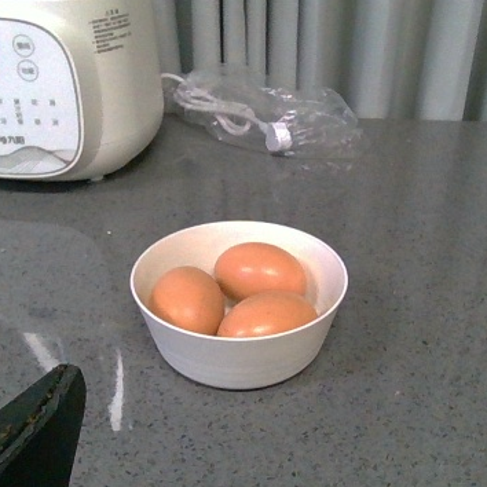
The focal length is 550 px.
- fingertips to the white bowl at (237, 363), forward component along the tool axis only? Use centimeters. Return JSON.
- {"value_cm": 13.0}
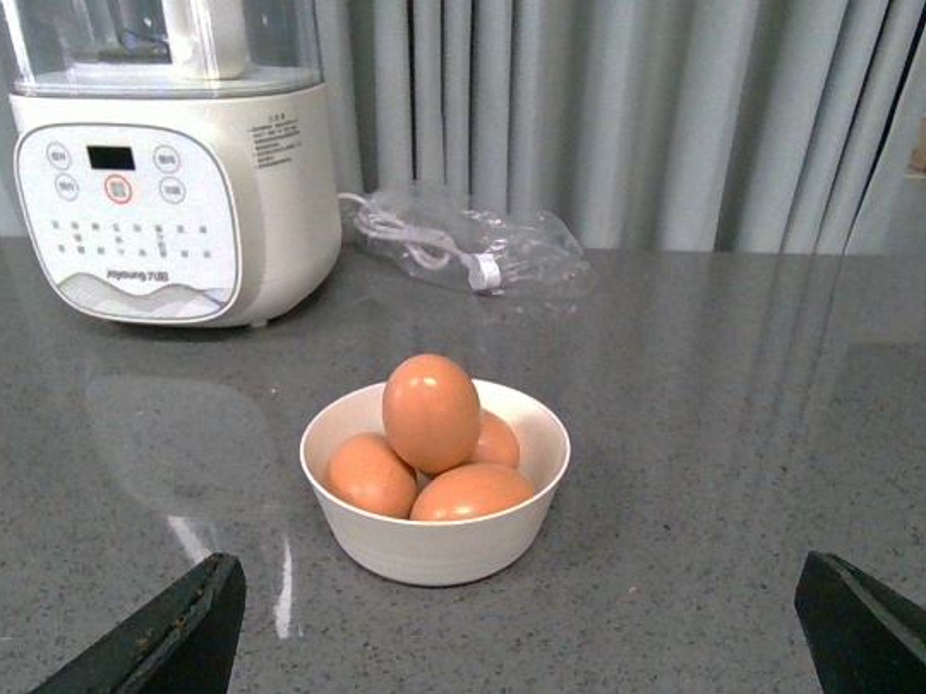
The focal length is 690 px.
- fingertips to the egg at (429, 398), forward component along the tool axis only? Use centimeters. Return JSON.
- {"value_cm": 16.8}
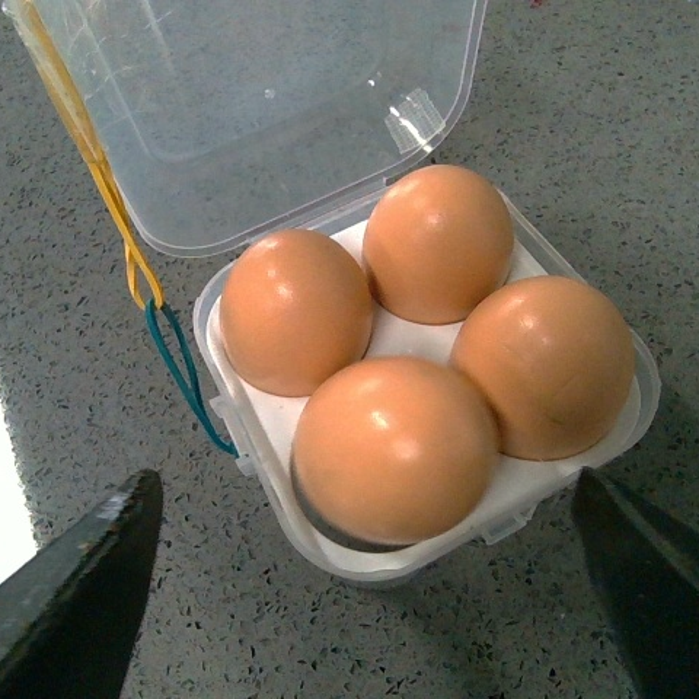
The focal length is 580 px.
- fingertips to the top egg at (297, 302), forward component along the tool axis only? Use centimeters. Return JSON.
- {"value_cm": 4.9}
